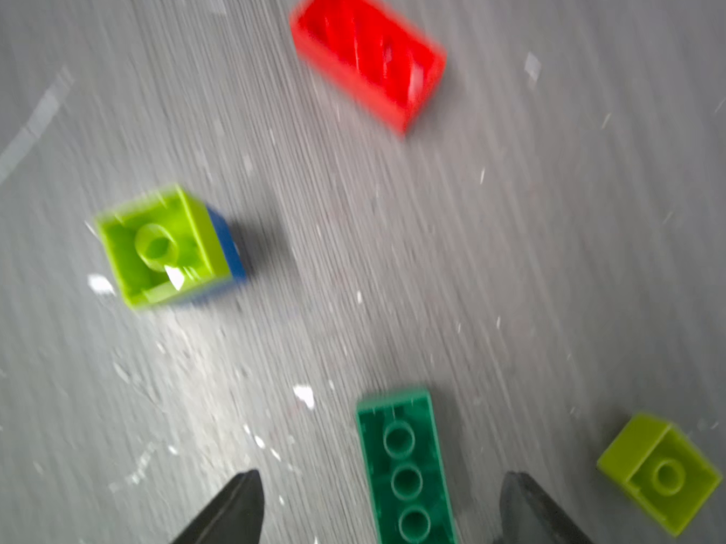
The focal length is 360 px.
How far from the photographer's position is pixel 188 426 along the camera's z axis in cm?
17.0

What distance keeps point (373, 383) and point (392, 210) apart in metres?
0.08

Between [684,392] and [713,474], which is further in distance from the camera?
[684,392]

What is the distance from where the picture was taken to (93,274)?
0.18m

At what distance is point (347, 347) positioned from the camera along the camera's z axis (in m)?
0.17

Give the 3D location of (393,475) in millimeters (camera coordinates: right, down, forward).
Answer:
(13, 78, 146)

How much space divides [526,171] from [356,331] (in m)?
0.11

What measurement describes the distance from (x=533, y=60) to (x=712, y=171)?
10.6 centimetres

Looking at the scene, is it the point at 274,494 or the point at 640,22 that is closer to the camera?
the point at 274,494

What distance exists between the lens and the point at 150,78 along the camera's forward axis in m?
0.19

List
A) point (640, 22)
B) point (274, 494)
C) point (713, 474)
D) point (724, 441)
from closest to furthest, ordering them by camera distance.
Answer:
point (274, 494) < point (713, 474) < point (724, 441) < point (640, 22)

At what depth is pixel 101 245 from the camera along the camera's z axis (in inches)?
7.06

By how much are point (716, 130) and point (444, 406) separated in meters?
0.19

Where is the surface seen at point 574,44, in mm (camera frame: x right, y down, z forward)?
(109, -109, 181)

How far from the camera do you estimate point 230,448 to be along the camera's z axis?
0.554 ft

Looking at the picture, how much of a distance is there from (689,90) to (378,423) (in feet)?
0.73

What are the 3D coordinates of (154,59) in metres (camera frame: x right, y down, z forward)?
(-0.099, -0.095, 0.187)

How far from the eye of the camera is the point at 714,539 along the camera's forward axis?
157 mm

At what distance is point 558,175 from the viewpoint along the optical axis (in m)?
0.17

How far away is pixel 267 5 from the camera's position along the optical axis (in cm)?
18.8

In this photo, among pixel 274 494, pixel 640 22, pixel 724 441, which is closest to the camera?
pixel 274 494

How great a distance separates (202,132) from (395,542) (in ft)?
0.63

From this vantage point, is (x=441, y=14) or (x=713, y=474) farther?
(x=441, y=14)
